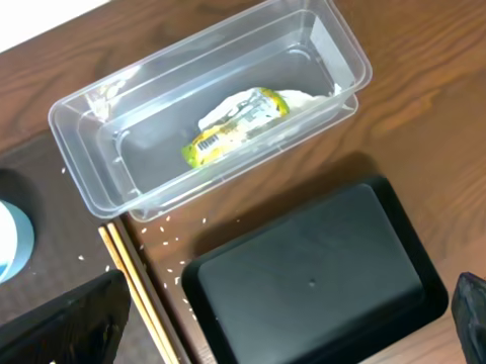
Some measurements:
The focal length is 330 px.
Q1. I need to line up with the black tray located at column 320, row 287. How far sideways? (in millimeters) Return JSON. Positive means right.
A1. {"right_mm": 40}

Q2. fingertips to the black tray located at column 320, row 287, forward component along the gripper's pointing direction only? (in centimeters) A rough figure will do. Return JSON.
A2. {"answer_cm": 24}

